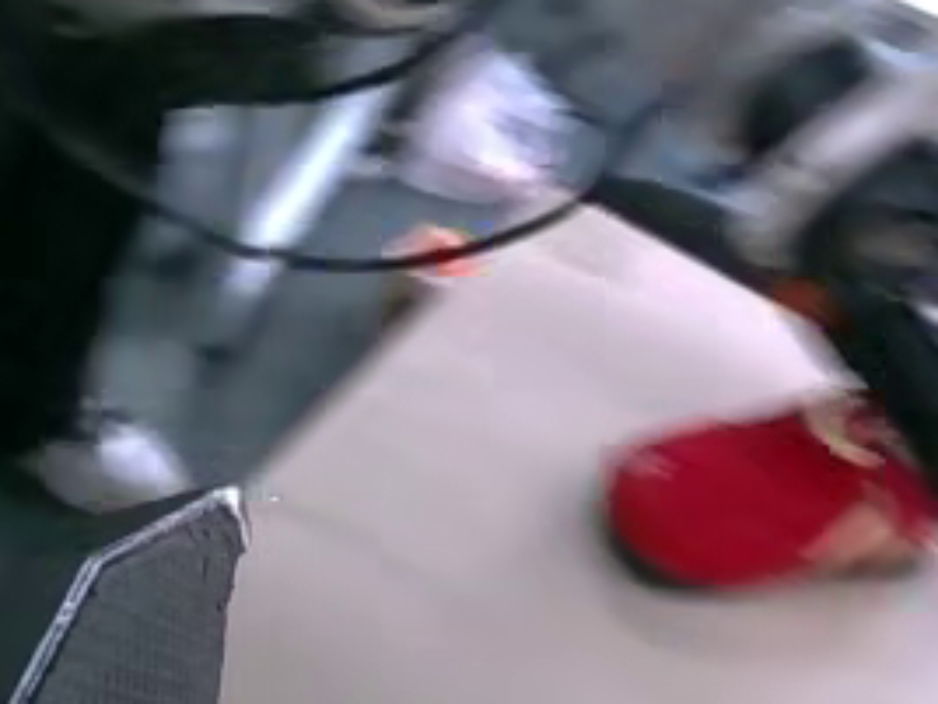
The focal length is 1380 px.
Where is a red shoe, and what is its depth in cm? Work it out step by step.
Position in the image: (803, 495)
Opposite edges: (764, 423), (782, 583)
Apparent size = sqrt((782 - 764)^2 + (583 - 423)^2) = 161 px
Real size ≈ 6.3 cm
Depth = focal length * real size / apparent size = 1380 * 6.3 / 161 = 54.0 cm
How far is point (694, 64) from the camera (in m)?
0.356
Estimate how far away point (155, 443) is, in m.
1.275
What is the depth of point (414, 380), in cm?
56.2
